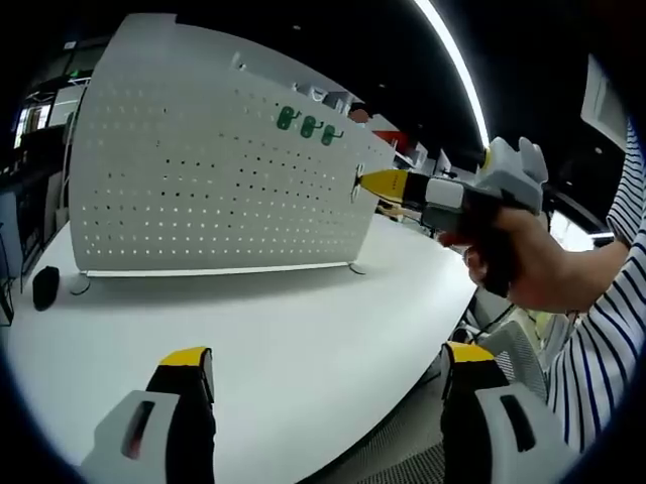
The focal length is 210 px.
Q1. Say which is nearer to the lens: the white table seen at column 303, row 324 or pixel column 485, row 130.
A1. The white table seen at column 303, row 324

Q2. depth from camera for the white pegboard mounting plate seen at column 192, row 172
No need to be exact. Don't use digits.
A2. Two hundred seventy-six millimetres

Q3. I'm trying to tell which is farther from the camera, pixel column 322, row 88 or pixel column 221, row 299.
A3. Pixel column 322, row 88

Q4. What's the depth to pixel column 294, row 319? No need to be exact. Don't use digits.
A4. Three hundred fifty millimetres

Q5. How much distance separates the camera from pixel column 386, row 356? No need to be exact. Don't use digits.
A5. Three hundred twenty-four millimetres

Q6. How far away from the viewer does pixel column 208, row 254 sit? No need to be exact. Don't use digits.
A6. Three hundred fifty-nine millimetres

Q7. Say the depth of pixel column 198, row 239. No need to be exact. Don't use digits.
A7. Three hundred thirty-three millimetres

